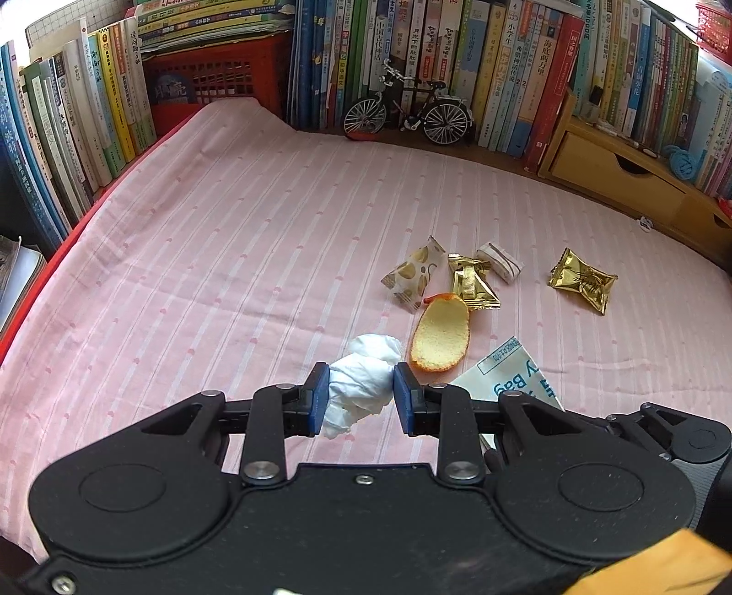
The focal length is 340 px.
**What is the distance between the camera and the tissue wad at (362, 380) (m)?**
0.146

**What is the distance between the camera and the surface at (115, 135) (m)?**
0.347

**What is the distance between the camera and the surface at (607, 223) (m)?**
0.363

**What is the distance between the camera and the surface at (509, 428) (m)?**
0.079

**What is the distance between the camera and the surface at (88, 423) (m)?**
0.186

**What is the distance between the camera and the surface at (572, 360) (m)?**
0.245

